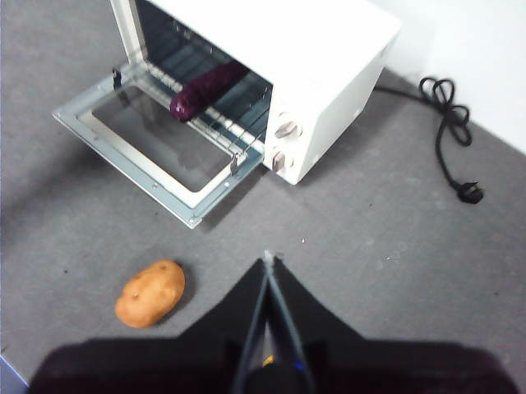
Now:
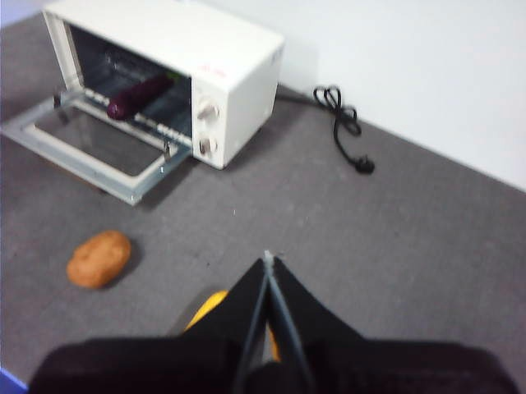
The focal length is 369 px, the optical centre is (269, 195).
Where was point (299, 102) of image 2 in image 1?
[399, 93]
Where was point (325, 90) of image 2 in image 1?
[436, 82]
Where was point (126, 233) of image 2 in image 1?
[182, 257]
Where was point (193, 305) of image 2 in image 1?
hidden
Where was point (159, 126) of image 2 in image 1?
[228, 122]
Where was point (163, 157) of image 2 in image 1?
[229, 168]
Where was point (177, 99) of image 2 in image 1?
[254, 87]
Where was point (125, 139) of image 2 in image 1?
[189, 132]
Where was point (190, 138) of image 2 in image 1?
[262, 142]
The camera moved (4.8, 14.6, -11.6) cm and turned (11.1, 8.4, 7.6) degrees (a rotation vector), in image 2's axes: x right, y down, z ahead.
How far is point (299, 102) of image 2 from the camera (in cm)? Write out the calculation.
Match in image 1: (399, 93)
Lens distortion: small
With the camera's turn undone = (399, 93) rotated by (-11.1, -8.4, -7.6) degrees = (328, 158)
Parallax in y = 158 - 102 = 56 px
Pixels from centre = 158 - 195 = -37 px
Depth = (focal length · move down - pixels from centre · move ahead) / parallax = (369 · 14.6 - (-37) · (-11.6)) / 56 = (5387.4 - 429.2) / 56 = 4958.2 / 56 = 88.5 cm
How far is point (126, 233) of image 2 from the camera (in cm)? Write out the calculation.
Match in image 1: (182, 257)
Lens distortion: small
With the camera's turn undone = (182, 257) rotated by (-11.1, -8.4, -7.6) degrees = (131, 355)
Parallax in y = 355 - 233 = 122 px
Pixels from centre = 355 - 195 = 160 px
Depth = (focal length · move down - pixels from centre · move ahead) / parallax = (369 · 14.6 - 160 · (-11.6)) / 122 = (5387.4 - (-1856)) / 122 = 7243.4 / 122 = 59.4 cm
